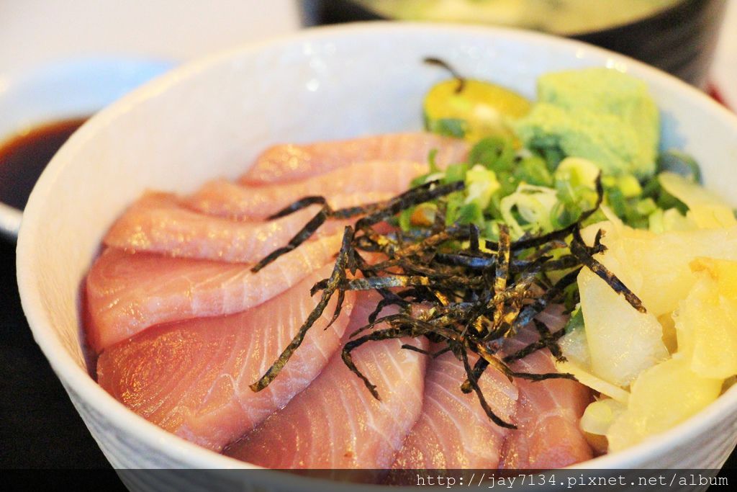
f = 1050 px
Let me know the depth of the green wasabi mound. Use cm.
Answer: About 24.5 centimeters.
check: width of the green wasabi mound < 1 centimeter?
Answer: no
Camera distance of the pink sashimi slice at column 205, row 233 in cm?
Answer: Estimated at 22.8 centimeters.
